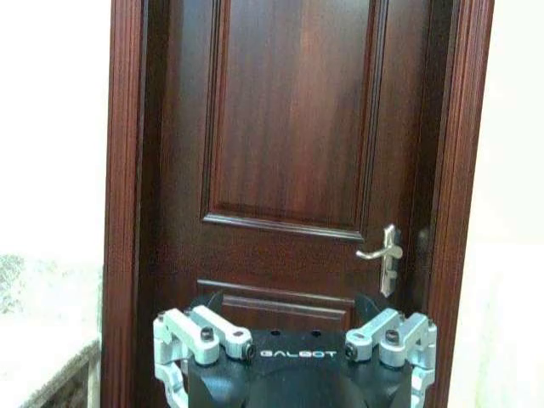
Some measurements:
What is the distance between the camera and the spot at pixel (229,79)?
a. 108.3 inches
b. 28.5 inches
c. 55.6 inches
b
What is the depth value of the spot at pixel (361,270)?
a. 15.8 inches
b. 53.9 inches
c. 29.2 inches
c
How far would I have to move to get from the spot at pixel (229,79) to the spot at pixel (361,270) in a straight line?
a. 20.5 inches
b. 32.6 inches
a
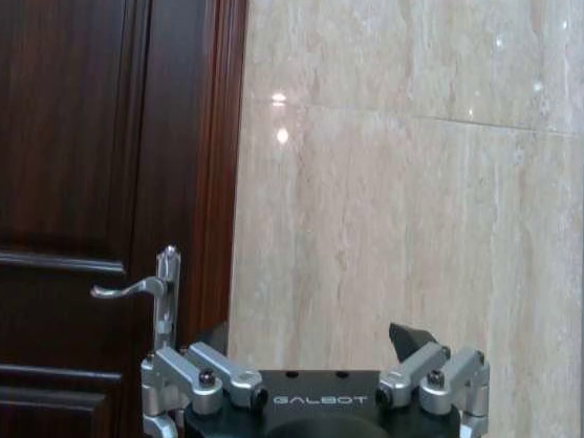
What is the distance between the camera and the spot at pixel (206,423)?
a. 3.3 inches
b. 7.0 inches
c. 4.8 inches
c
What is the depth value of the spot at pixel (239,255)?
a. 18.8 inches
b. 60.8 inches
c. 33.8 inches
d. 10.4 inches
a
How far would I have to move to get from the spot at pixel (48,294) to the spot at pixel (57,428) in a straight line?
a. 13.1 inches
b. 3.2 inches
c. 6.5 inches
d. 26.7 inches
c
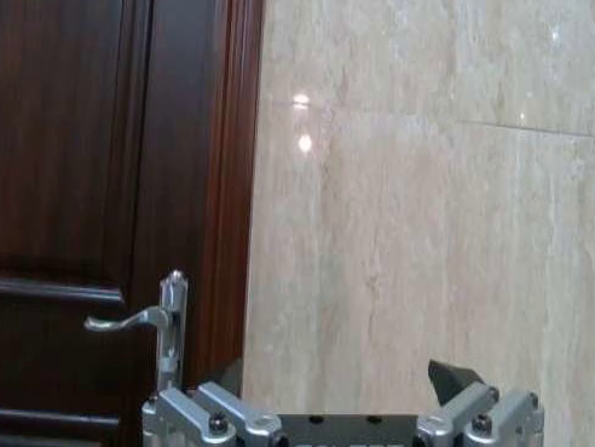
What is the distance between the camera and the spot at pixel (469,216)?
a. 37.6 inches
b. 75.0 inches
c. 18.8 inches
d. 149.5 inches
c
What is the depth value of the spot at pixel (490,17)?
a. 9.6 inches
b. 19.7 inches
b
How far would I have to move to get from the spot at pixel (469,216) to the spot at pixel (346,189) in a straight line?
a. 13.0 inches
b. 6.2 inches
b
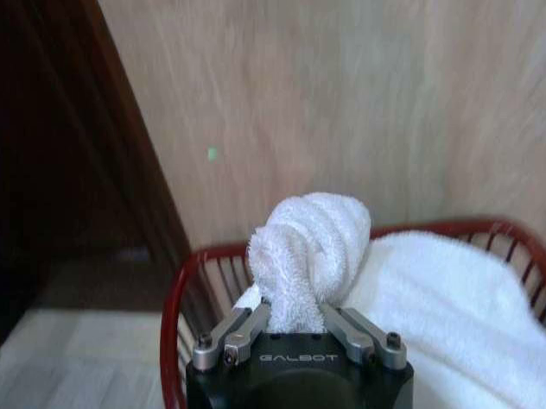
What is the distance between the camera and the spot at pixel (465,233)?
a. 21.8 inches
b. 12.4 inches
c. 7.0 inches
b
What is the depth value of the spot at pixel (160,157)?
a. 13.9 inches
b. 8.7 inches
a
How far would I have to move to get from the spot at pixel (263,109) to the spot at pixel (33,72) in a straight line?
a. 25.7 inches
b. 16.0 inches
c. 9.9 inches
b
